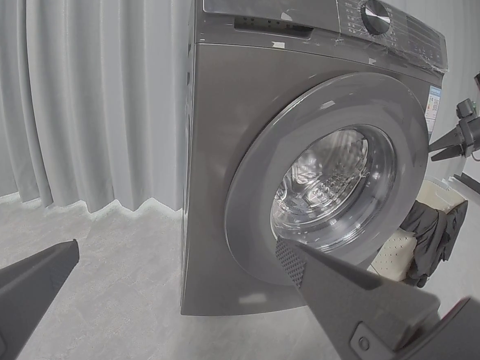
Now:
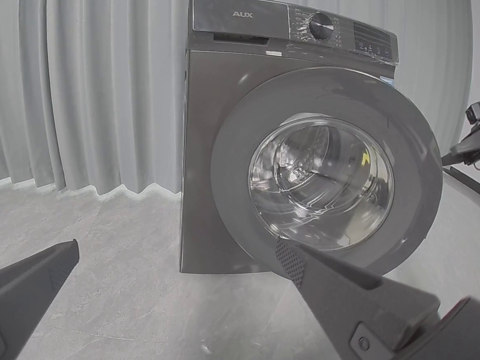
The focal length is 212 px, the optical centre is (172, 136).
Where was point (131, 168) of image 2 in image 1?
[125, 183]
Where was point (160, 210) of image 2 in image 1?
[159, 232]
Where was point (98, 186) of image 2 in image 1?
[88, 202]
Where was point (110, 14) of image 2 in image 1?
[99, 5]
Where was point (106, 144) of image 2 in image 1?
[96, 156]
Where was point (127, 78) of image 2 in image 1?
[119, 80]
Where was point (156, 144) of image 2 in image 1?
[153, 156]
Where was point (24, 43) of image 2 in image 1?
[3, 41]
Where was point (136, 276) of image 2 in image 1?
[129, 316]
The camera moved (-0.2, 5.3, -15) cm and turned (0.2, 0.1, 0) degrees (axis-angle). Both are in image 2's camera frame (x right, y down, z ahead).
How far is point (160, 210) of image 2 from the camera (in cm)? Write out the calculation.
Match in image 1: (159, 232)
Lens distortion: too large to triangulate
Depth by eye ≈ 102.7 cm
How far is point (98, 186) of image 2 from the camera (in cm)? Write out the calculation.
Match in image 1: (88, 202)
Lens distortion: too large to triangulate
Depth by eye ≈ 110.9 cm
